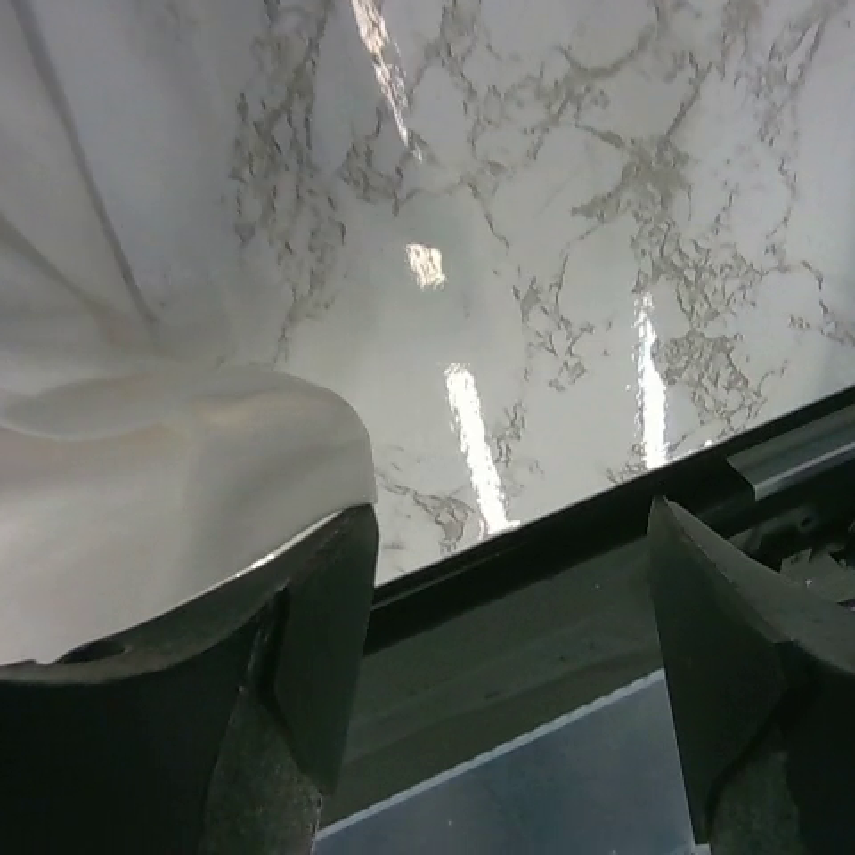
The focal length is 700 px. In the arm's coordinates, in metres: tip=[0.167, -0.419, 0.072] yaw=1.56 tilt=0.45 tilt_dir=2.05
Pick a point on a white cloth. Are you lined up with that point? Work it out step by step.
White cloth: at (120, 471)
Going straight down, the gripper lands at: (422, 372)
Gap right in the image ≈ -0.075 m
Gap up in the image ≈ 0.005 m, ignoring height (the point only appears below the landing spot because of the viewpoint)
Image right, in the arm's axes = (cos(yaw), sin(yaw)) = (cos(1.56), sin(1.56)) = (0.011, 1.000)
Image up, in the arm's axes = (-sin(yaw), cos(yaw)) = (-1.000, 0.011)
Move = gap right × image right + gap up × image up = -0.075 × (0.011, 1.000) + 0.005 × (-1.000, 0.011) = (-0.006, -0.075) m
Target = tip + move = (0.167, -0.419) + (-0.006, -0.075) = (0.161, -0.494) m
Length of the move = √((-0.006)² + (-0.075)²) = 0.075 m
Lined up (within 0.02 m)? 0.075 ≥ 0.02, so no
